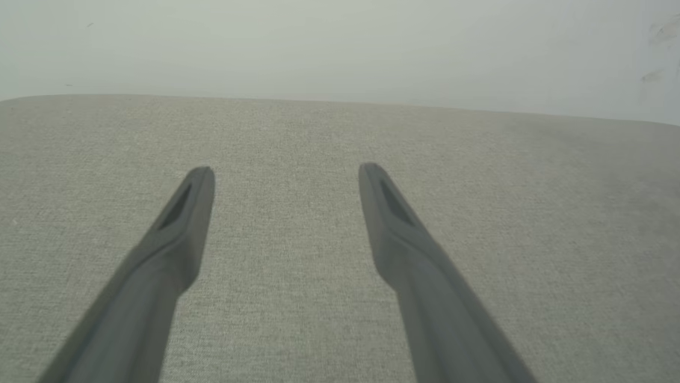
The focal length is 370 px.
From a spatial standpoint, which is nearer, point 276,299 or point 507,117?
point 276,299

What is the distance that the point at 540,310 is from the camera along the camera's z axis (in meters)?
0.263

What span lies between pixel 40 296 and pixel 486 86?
746 mm

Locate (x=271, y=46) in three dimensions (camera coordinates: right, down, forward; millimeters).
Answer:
(-120, -255, 611)

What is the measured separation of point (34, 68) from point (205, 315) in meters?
0.660

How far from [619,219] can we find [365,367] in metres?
0.279

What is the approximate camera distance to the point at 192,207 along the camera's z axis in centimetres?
8.6

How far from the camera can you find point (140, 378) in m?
0.063

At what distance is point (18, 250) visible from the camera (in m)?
0.235

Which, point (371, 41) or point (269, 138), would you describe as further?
point (371, 41)

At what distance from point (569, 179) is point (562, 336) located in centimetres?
19.4

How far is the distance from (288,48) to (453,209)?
1.433 feet

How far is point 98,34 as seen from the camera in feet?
1.835

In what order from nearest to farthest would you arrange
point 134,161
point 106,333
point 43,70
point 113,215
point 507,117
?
point 106,333 < point 113,215 < point 134,161 < point 507,117 < point 43,70

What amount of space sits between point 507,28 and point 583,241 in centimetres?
48.7

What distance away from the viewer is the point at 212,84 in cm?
63.9

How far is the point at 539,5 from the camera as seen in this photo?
640 mm

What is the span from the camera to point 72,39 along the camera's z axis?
1.832 feet

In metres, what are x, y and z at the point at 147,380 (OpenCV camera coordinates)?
(-0.034, 0.034, 0.066)

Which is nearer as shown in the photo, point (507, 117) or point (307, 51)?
point (507, 117)

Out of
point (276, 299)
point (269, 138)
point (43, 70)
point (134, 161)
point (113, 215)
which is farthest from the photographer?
point (43, 70)

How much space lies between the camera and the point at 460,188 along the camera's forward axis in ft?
1.155

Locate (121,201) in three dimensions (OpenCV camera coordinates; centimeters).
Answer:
(-17.7, 0.9, 28.2)
